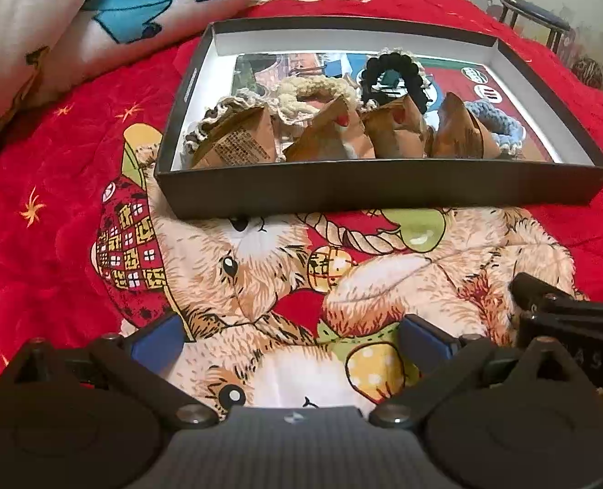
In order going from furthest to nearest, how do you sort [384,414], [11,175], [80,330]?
[11,175] → [80,330] → [384,414]

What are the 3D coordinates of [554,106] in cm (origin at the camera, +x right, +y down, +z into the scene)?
(23.6, -12.5, 23.0)

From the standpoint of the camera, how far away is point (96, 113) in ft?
0.823

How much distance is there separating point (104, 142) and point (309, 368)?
22.4 centimetres

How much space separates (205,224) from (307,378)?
104 millimetres

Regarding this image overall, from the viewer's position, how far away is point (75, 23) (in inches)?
9.46

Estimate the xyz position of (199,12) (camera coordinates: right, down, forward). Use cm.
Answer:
(-11.6, -26.6, 31.1)

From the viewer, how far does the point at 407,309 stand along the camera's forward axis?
161 mm

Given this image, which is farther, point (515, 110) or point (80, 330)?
point (515, 110)

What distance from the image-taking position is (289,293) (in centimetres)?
16.9

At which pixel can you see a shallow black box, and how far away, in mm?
[386, 188], 178 mm

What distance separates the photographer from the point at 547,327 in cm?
10.9

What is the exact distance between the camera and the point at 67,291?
156mm

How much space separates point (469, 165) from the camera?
6.61 inches

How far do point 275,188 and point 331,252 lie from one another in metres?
0.045

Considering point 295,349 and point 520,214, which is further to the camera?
point 520,214

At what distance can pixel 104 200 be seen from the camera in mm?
192

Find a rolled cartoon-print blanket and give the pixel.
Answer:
(25, 21)

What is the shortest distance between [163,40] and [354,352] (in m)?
0.370
